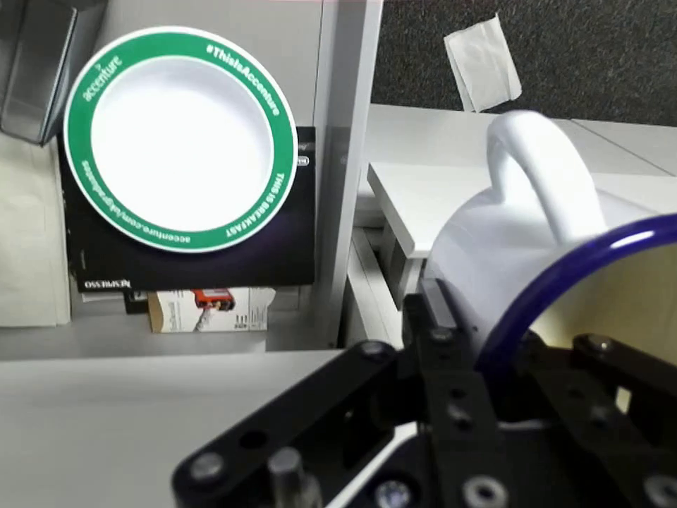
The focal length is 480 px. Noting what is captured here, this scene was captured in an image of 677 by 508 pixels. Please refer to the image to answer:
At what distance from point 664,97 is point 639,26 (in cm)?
22.1

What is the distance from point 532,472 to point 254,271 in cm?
38.5

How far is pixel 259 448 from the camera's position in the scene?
93mm

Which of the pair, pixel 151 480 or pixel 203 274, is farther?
pixel 203 274

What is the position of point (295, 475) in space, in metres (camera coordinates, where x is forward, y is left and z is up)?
(0.084, 0.007, -0.038)

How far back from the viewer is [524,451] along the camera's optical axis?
0.087 metres

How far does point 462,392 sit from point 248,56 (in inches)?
12.52

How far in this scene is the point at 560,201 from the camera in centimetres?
11.8

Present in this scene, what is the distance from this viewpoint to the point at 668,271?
157 millimetres

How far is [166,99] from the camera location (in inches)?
14.33

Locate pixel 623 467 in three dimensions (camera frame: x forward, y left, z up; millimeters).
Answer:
(74, -45, -33)

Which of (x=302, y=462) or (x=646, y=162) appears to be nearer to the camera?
(x=302, y=462)

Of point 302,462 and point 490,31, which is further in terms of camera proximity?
point 490,31

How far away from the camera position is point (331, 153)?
0.410 metres

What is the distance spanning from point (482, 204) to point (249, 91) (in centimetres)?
24.8

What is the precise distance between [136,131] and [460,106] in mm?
969

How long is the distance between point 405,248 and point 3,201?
326mm

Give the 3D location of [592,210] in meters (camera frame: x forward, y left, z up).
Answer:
(0.117, -0.062, 0.011)

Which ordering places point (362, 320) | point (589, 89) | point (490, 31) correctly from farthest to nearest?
point (589, 89)
point (490, 31)
point (362, 320)

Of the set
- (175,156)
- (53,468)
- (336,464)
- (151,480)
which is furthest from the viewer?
(175,156)

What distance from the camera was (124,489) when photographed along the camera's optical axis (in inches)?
13.40

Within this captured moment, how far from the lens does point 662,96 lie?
124.9 cm

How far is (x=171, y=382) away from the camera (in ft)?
1.020
